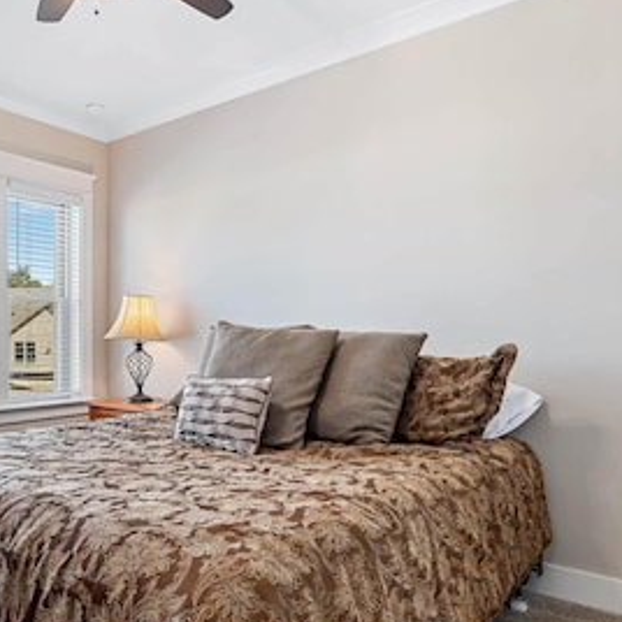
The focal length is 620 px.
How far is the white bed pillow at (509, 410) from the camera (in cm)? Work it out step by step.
Endpoints: (519, 384), (491, 439)
True size ≈ 25.7 cm
Size in the image = √((519 - 491)² + (439 - 384)²) = 62 px
Depth = focal length · true size / size in the image = 620 · 25.7 / 62 = 257.0 cm
